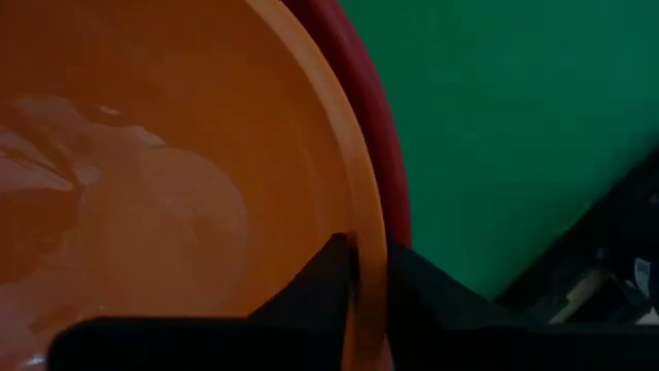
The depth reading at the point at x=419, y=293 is 6.9 centimetres.
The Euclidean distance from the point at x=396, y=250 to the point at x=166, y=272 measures 11.3 centimetres.
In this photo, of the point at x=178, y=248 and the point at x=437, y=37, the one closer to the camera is the point at x=178, y=248.
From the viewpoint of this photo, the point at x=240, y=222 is 14.8 centimetres away.
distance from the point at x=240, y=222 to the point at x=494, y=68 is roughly 18.4 centimetres
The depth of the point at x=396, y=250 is 8.9 centimetres.
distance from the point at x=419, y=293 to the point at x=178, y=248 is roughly 11.9 centimetres
